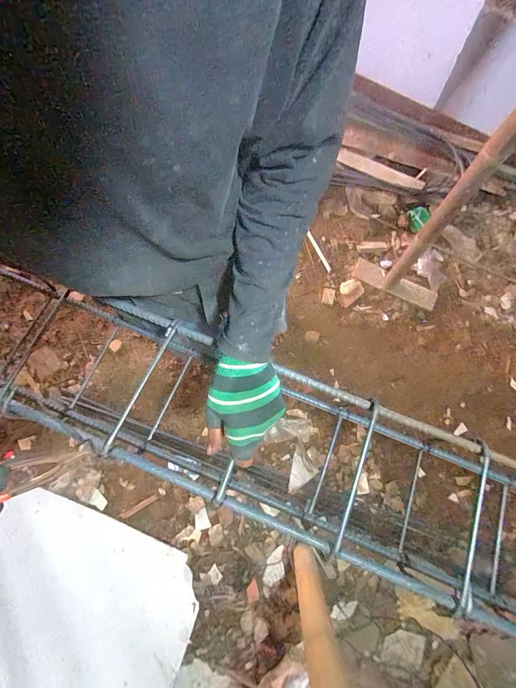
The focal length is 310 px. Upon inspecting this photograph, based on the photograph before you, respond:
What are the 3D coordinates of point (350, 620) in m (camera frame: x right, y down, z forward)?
(0.346, 1.035, 1.159)

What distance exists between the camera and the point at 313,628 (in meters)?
1.144

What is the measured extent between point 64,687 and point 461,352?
195.5cm

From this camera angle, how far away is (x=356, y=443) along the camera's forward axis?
1.250 meters

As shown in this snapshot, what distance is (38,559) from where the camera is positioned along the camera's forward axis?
1.178 meters

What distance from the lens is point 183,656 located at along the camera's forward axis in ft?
3.643

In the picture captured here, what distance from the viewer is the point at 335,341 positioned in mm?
1362

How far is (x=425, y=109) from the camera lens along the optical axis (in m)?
1.529

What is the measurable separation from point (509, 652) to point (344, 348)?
118.1 centimetres

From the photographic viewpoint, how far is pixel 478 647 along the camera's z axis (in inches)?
43.10

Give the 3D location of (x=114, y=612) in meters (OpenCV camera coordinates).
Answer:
(-0.529, 0.993, 1.144)

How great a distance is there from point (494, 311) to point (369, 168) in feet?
3.135

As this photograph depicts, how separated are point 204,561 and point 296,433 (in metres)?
0.610

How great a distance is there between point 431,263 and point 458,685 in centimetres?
160.6

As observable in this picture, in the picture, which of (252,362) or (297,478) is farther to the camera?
(297,478)

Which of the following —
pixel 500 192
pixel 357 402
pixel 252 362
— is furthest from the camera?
pixel 500 192

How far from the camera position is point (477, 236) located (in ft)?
4.936

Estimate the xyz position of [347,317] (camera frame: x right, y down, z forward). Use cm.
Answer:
(39.7, -11.9, 137.5)

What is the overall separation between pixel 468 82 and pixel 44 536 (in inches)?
103.36

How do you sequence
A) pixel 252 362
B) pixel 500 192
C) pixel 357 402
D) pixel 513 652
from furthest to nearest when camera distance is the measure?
pixel 500 192
pixel 513 652
pixel 357 402
pixel 252 362

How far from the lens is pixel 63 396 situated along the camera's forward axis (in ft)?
1.855

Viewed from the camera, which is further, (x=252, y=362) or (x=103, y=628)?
(x=103, y=628)
